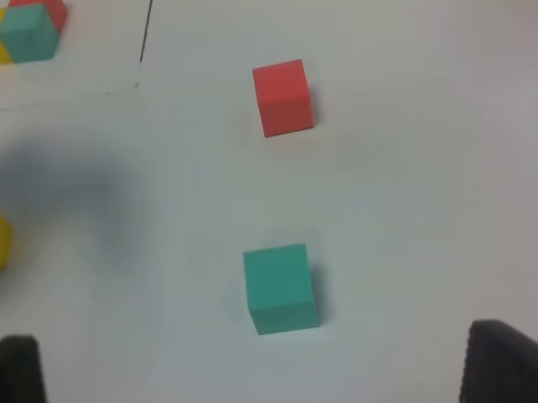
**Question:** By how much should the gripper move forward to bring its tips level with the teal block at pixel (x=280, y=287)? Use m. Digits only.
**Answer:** 0.206

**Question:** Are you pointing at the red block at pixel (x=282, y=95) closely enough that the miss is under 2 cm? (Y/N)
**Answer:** N.

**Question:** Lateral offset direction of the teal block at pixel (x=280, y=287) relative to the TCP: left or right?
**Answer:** right

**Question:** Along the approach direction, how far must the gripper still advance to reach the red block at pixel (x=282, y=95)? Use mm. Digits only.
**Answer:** 347

